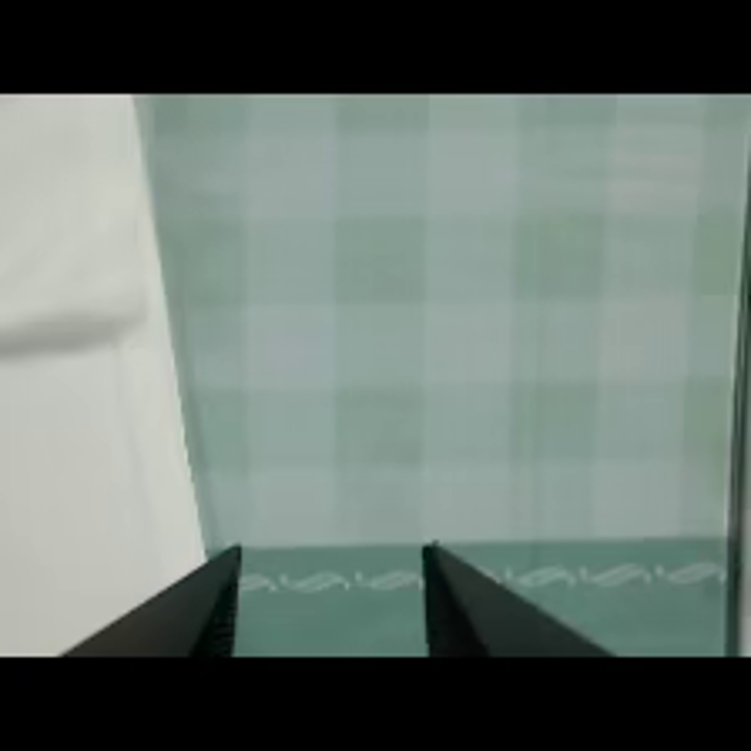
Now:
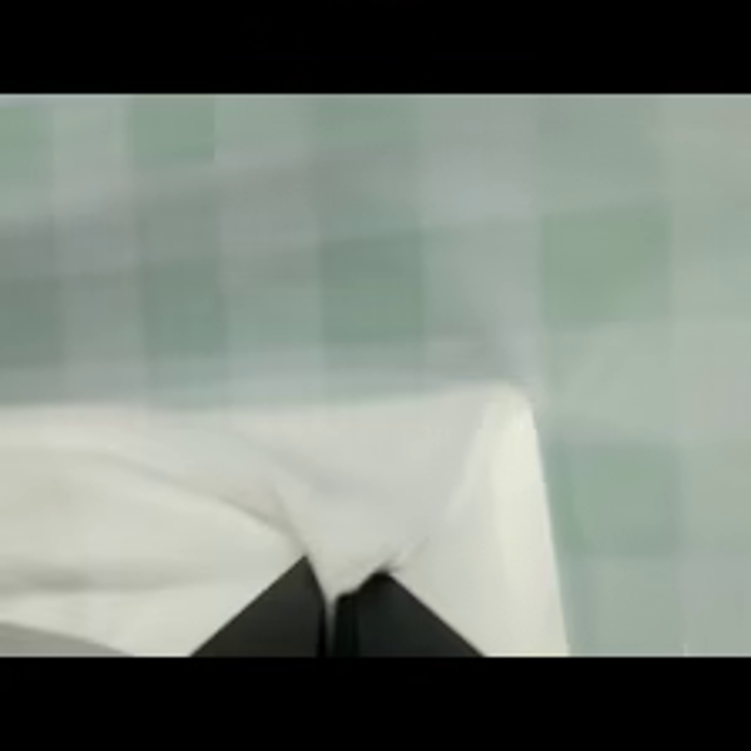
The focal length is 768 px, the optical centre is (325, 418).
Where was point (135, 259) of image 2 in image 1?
out of view
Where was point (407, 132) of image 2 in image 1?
out of view
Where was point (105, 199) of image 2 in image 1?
out of view
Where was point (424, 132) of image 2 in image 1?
out of view
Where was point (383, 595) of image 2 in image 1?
on the gripper
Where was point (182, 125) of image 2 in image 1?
out of view
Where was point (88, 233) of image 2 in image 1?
out of view
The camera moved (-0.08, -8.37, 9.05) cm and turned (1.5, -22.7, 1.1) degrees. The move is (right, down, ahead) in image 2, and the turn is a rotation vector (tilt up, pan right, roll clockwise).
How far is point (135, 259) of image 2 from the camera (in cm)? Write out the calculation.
In image 1: out of view, so can't triangulate
Depth by eye: about 32.2 cm
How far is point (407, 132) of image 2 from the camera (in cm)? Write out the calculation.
In image 1: out of view, so can't triangulate
Depth by eye: about 27.9 cm
